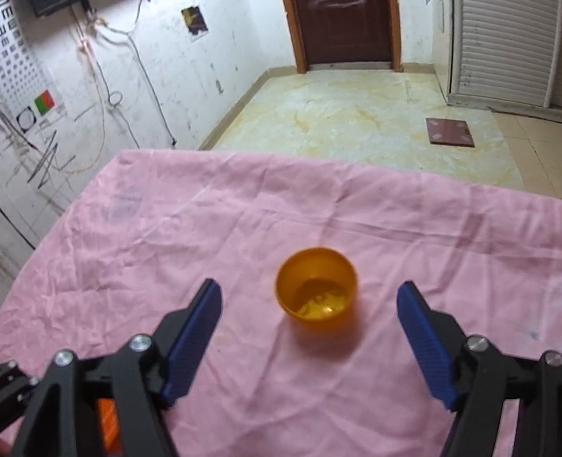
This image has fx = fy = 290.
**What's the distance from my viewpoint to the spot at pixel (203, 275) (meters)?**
Roughly 0.185m

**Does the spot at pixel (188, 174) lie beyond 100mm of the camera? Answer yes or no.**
Yes

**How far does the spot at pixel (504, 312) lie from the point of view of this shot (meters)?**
Roughly 0.116m

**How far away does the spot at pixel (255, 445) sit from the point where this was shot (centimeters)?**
Roughly 11.1cm

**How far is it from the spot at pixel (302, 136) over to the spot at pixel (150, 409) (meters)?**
Roughly 1.669m

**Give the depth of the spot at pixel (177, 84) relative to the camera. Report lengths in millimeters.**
Roughly 1371mm

